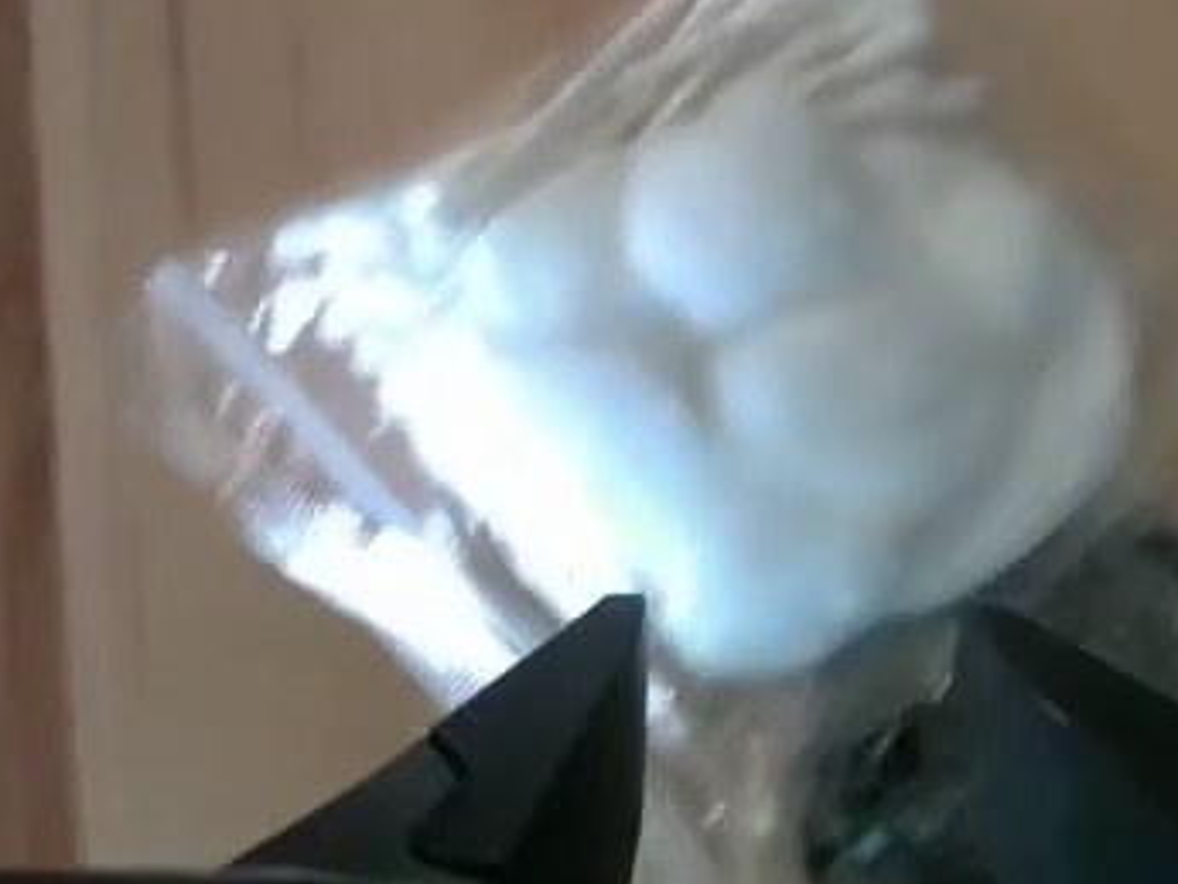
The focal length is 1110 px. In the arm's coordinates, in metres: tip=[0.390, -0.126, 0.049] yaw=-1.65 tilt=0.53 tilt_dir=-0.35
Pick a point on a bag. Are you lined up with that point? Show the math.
Bag: at (732, 486)
Where the gripper would land: (765, 667)
Error right in the image: about -0.005 m
Error up in the image: about 0.021 m
Image right, in the arm's axes = (cos(yaw), sin(yaw)) = (cos(-1.65), sin(-1.65)) = (-0.079, -0.997)
Image up, in the arm's axes = (-sin(yaw), cos(yaw)) = (0.997, -0.079)
Move = error right * image right + error up * image up = -0.005 * (-0.079, -0.997) + 0.021 * (0.997, -0.079) = (0.021, 0.003) m
New position = tip + move = (0.390, -0.126) + (0.021, 0.003) = (0.411, -0.123) m
Length of the move = sqrt(0.021^2 + 0.003^2) = 0.021 m
Lined up (within 0.02 m)? 0.021 >= 0.02, so no
